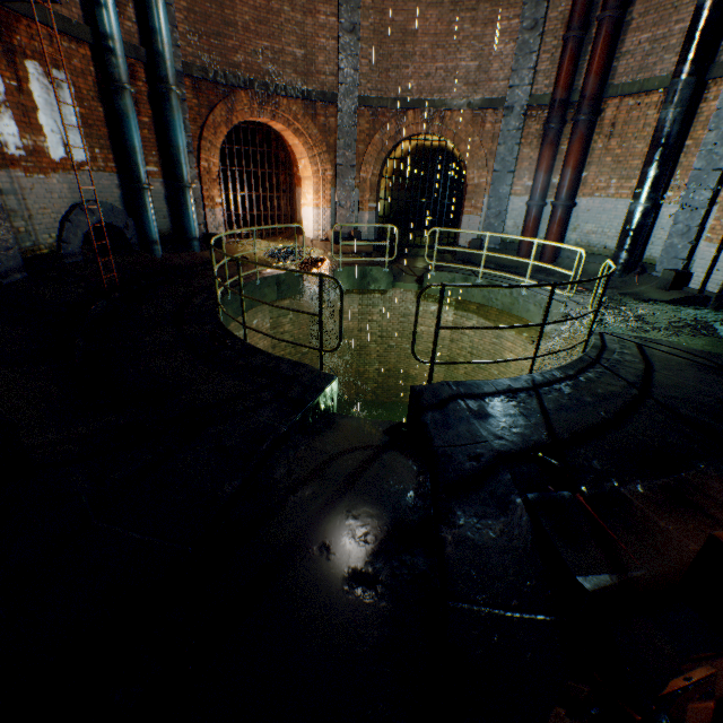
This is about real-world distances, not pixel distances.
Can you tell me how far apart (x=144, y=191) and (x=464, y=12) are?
10864 mm

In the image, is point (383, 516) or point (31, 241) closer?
point (383, 516)

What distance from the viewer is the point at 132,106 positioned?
8.21 m

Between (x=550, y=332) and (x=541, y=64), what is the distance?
823cm

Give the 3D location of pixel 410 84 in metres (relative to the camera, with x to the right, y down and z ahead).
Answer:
(1.63, -9.19, 11.98)

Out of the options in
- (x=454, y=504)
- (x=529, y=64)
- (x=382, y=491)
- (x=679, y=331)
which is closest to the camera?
(x=454, y=504)

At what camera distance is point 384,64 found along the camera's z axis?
11789 millimetres

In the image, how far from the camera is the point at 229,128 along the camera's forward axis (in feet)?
35.8

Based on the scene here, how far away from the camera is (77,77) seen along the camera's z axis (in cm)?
756

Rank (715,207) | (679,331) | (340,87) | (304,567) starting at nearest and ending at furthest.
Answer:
(304,567) → (679,331) → (715,207) → (340,87)

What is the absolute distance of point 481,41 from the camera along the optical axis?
36.6ft

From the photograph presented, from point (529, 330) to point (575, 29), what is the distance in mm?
8033

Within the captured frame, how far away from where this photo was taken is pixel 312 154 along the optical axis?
12453mm

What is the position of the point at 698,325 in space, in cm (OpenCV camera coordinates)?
(725, -77, 778)

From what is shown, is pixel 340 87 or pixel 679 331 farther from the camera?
pixel 340 87

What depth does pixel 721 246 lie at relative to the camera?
8.00 m

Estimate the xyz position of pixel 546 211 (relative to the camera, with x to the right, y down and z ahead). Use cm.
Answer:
(599, -485, 1172)

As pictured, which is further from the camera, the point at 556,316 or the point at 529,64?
the point at 529,64

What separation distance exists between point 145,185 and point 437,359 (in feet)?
31.5

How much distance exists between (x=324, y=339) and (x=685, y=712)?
11106mm

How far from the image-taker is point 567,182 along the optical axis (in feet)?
34.5

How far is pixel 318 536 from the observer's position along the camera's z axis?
2682mm

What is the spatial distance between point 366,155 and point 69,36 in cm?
818
